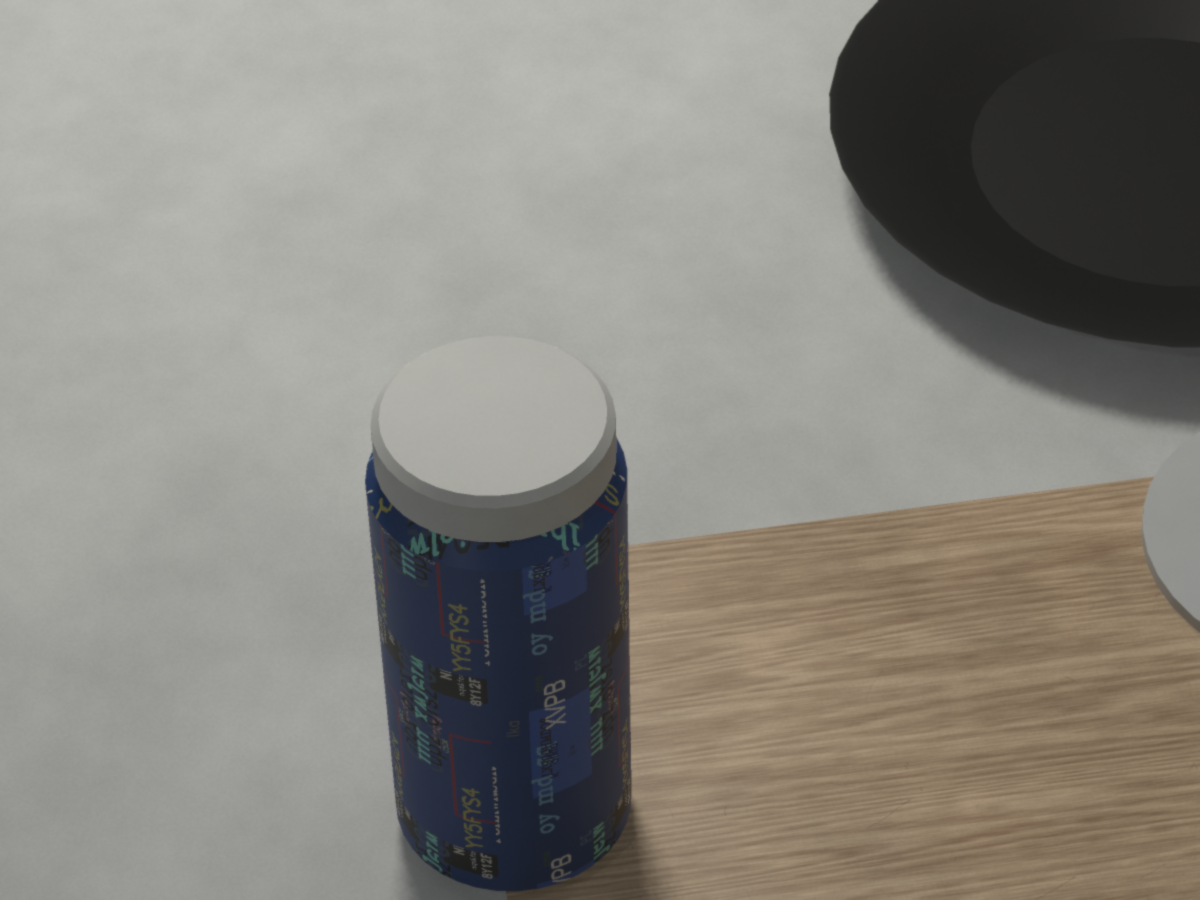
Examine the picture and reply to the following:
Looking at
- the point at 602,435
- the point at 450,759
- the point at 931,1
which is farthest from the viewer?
the point at 931,1

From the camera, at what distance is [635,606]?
89.3 cm

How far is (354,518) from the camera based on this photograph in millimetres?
920

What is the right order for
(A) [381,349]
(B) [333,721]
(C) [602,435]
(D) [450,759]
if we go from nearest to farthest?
(C) [602,435] < (D) [450,759] < (B) [333,721] < (A) [381,349]

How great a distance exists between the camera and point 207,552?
0.911 m

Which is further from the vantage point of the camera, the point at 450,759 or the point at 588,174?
the point at 588,174

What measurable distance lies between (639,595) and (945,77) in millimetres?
241

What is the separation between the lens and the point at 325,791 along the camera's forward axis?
84.9 cm

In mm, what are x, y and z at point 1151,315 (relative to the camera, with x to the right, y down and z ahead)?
(164, -40, 955)

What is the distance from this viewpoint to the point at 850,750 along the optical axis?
0.855 metres

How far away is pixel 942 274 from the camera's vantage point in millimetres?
958

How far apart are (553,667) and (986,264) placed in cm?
26.9

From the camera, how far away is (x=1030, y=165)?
1.019 meters

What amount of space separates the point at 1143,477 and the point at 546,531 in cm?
25.9

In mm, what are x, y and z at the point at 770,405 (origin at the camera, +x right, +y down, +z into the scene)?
(50, -13, 950)

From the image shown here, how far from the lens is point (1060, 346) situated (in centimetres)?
96.6

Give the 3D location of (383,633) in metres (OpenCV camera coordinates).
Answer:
(-0.052, 0.044, 0.776)

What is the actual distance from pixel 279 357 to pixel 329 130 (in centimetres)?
10.8

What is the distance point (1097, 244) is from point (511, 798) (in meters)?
0.307

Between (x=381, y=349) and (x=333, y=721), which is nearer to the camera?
(x=333, y=721)

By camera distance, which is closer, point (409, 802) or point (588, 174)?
point (409, 802)

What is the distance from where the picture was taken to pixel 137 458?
93.8cm

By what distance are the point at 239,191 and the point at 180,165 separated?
0.079ft
